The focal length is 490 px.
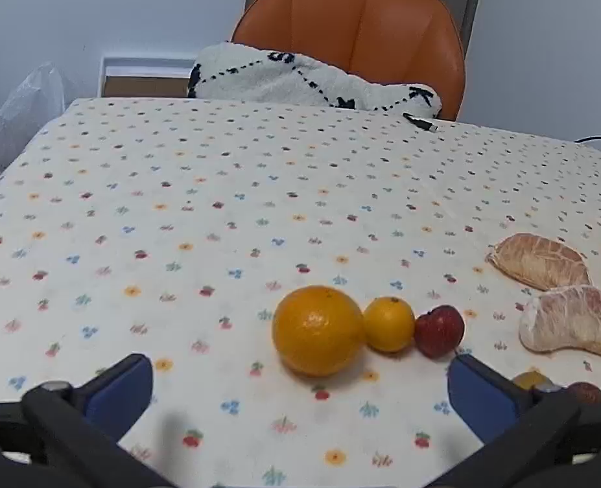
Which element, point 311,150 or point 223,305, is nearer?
point 223,305

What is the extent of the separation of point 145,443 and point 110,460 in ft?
0.32

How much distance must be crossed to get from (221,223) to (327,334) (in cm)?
13.2

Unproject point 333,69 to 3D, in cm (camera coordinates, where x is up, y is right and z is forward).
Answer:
(33.7, 6.3, 88.7)

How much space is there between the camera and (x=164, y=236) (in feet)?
0.90

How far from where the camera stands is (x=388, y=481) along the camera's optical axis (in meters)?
0.16

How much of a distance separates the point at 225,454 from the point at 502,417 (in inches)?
4.04

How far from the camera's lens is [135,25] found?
4.903 ft

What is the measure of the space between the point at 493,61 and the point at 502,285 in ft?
5.27

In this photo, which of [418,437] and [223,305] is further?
[223,305]

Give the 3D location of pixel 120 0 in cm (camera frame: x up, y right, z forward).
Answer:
(83.8, -62.2, 143.1)

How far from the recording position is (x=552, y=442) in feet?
0.23

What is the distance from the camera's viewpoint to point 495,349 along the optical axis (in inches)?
9.12

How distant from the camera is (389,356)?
0.22 meters

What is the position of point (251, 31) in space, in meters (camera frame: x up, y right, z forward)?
(0.428, -0.099, 0.904)

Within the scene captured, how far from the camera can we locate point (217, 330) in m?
0.22

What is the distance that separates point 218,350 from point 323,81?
0.76 meters

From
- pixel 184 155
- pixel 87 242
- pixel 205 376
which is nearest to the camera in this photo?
pixel 205 376

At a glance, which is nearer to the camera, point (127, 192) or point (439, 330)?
point (439, 330)

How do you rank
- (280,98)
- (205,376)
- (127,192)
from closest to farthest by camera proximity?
(205,376), (127,192), (280,98)

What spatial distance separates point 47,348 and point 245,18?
2.884 feet

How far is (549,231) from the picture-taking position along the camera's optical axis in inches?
14.20

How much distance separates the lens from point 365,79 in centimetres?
97.1
